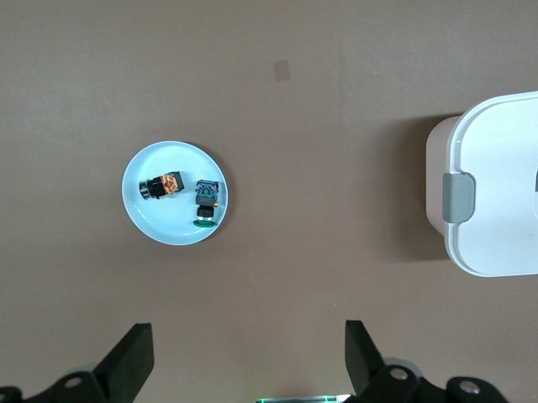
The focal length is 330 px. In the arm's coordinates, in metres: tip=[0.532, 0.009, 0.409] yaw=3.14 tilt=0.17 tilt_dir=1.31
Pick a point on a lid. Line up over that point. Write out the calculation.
Lid: pixel (490, 214)
Going straight down, the gripper lands at: (275, 180)
Offset right in the image ~ 0.277 m
Offset up in the image ~ -0.021 m
Image right, in the arm's axes = (cos(yaw), sin(yaw)) = (cos(3.14), sin(3.14)) = (-1.000, 0.002)
Image up, in the arm's axes = (-sin(yaw), cos(yaw)) = (-0.002, -1.000)
Move = offset right * image right + offset up * image up = 0.277 * (-1.000, 0.002) + (-0.021) * (-0.002, -1.000) = (-0.277, 0.022) m
New position = tip + move = (0.532, 0.009) + (-0.277, 0.022) = (0.255, 0.031) m
Distance to move = sqrt((-0.277)**2 + 0.022**2) = 0.278 m
Lined up before moving (within 0.02 m)? 0.278 >= 0.02, so no
